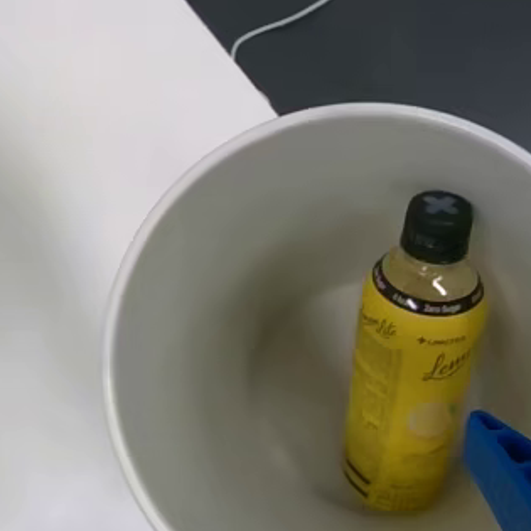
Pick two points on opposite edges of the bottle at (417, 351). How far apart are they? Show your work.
Actual size ≈ 5.5 cm
Edges: (356, 342), (471, 360)
Apparent size = √((471 - 356)² + (360 - 342)²) = 116 px
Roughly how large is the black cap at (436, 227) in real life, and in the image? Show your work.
Actual size ≈ 3.4 cm
Edges: (431, 261), (443, 191)
Apparent size = √((443 - 431)² + (261 - 191)²) = 71 px
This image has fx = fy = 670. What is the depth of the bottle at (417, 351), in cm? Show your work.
Depth = focal length · actual size / apparent size = 670 · 5.5 / 116 = 31.8 cm
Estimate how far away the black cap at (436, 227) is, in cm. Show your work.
Depth = focal length · actual size / apparent size = 670 · 3.4 / 71 = 32.1 cm
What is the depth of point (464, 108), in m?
1.30
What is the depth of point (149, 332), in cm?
30.8
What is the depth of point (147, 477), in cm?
26.6
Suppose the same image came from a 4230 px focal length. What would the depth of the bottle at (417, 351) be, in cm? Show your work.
Depth = focal length · actual size / apparent size = 4230 · 5.5 / 116 = 200.6 cm
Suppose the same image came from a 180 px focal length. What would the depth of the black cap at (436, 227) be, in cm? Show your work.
Depth = focal length · actual size / apparent size = 180 · 3.4 / 71 = 8.6 cm
